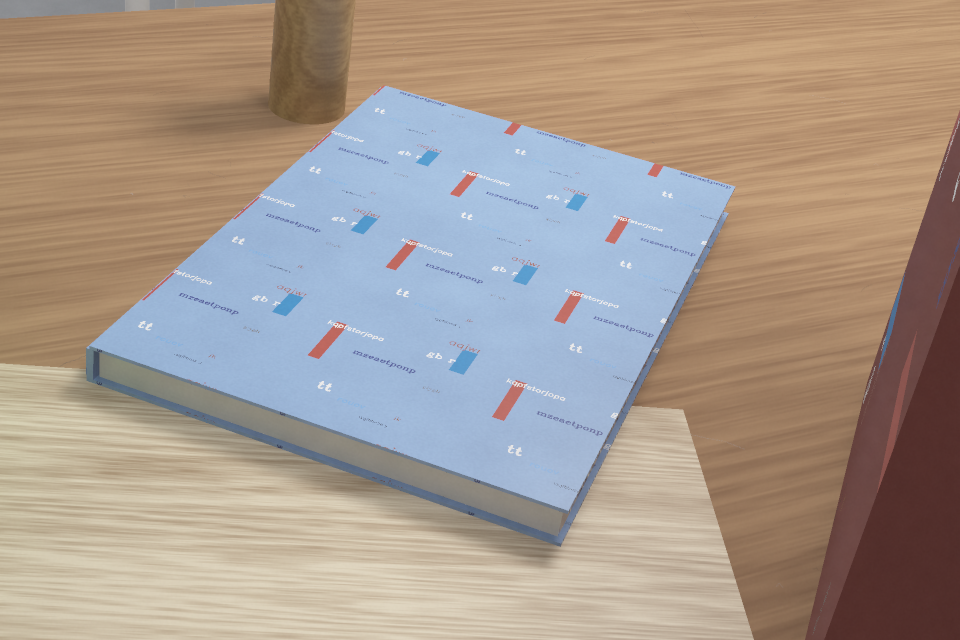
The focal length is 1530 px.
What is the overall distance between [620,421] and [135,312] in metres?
0.129

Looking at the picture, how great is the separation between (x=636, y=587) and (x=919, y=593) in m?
0.093

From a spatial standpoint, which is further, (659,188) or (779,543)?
(659,188)

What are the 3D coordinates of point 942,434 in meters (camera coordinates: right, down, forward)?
(0.075, 0.019, 0.250)

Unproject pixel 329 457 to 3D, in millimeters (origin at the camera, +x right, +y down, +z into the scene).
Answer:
(-36, 33, 372)

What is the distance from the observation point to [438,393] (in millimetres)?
383

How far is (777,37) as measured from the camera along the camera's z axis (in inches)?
25.61

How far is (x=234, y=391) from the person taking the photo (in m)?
0.372

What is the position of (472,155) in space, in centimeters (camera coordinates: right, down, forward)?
(-0.2, -5.3, 49.4)

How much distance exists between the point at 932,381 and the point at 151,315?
21.6 cm

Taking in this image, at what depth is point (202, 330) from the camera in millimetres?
392

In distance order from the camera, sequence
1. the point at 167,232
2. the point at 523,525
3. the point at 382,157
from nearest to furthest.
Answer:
the point at 523,525 → the point at 167,232 → the point at 382,157

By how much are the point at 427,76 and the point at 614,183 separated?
0.109 m

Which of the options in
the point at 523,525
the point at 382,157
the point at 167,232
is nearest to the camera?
the point at 523,525

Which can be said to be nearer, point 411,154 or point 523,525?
point 523,525

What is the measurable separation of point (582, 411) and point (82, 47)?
0.862ft

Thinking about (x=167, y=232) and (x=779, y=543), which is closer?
(x=779, y=543)

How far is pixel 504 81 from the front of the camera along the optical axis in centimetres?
57.4

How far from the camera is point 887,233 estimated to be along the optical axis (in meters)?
0.514

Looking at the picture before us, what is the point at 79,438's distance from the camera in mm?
366

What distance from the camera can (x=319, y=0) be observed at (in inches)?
19.59

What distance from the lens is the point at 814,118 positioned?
58.5cm
